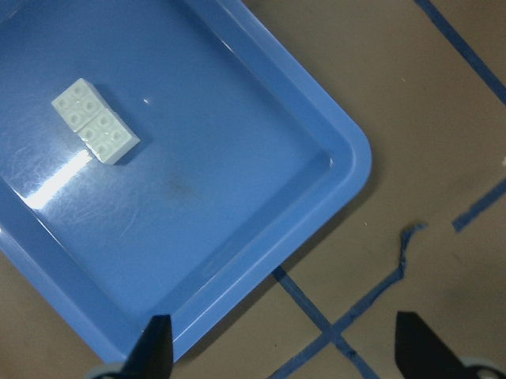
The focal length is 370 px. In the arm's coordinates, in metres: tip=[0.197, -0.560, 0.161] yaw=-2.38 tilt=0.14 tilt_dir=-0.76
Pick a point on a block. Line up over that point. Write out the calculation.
Block: pixel (106, 134)
Going straight down, the gripper lands at: (272, 269)
Error right in the picture ≈ -0.136 m
Error up in the picture ≈ 0.111 m
Picture right, in the arm's axes = (cos(yaw), sin(yaw)) = (cos(-2.38), sin(-2.38)) = (-0.724, -0.690)
Picture up, in the arm's axes = (-sin(yaw), cos(yaw)) = (0.690, -0.724)
Move = error right · picture right + error up · picture up = -0.136 · (-0.724, -0.690) + 0.111 · (0.690, -0.724) = (0.175, 0.013) m
Target = tip + move = (0.197, -0.560) + (0.175, 0.013) = (0.372, -0.547) m
Distance to move = √(0.175² + 0.013²) = 0.175 m
Lined up to begin with (within 0.02 m)? 0.175 ≥ 0.02, so no
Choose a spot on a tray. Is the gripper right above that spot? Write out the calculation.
Tray: pixel (247, 158)
Going straight down, the gripper lands at: (272, 269)
Error right in the picture ≈ -0.019 m
Error up in the picture ≈ 0.090 m
Picture right, in the arm's axes = (cos(yaw), sin(yaw)) = (cos(-2.38), sin(-2.38)) = (-0.724, -0.690)
Picture up, in the arm's axes = (-sin(yaw), cos(yaw)) = (0.690, -0.724)
Move = error right · picture right + error up · picture up = -0.019 · (-0.724, -0.690) + 0.090 · (0.690, -0.724) = (0.076, -0.052) m
Target = tip + move = (0.197, -0.560) + (0.076, -0.052) = (0.273, -0.612) m
Distance to move = √(0.076² + (-0.052)²) = 0.092 m
Lined up (within 0.02 m)? 0.092 ≥ 0.02, so no
